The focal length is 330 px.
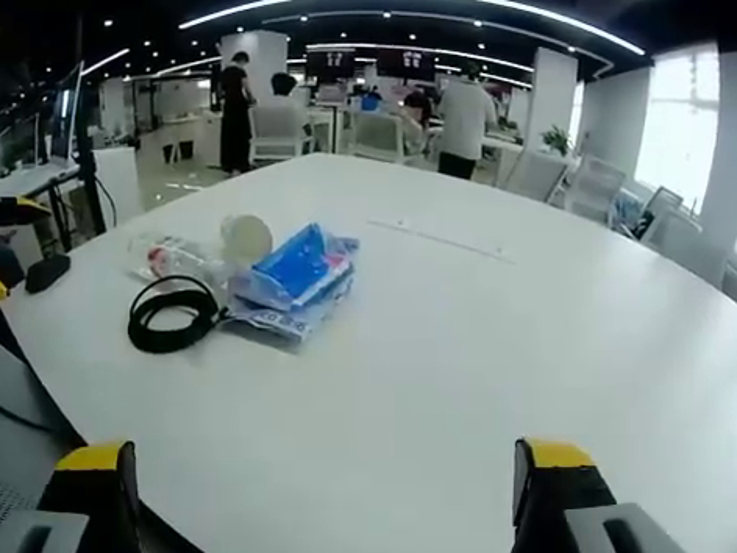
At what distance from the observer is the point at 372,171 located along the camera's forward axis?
1016mm

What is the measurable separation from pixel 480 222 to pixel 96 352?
732mm

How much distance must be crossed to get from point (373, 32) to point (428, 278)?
6114 mm

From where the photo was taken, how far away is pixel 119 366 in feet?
0.830

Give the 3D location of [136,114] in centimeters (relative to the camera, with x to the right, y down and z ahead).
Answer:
(-381.1, -292.2, 413.6)

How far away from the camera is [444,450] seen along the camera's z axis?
235mm

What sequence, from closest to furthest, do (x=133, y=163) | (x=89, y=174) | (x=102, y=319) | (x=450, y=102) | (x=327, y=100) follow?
(x=102, y=319) → (x=89, y=174) → (x=133, y=163) → (x=450, y=102) → (x=327, y=100)

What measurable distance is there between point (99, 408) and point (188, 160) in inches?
208.62

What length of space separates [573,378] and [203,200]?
772 millimetres

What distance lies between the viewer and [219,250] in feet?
1.546

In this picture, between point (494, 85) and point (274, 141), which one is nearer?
point (274, 141)

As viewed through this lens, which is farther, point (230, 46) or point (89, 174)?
point (230, 46)

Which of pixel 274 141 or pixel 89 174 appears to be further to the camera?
pixel 274 141

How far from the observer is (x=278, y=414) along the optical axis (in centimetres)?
24.7

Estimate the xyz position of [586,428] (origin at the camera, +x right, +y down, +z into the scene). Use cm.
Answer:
(22.9, 14.5, 25.7)

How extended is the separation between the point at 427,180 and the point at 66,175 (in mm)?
976

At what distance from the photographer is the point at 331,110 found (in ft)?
11.229

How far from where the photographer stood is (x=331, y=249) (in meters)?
0.442

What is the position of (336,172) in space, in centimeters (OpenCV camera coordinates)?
(-9.0, -31.3, 95.7)

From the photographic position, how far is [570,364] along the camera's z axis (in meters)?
0.339

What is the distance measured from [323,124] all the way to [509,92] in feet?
11.837

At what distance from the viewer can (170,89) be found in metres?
4.290

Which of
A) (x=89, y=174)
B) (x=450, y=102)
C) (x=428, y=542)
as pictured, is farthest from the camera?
(x=450, y=102)
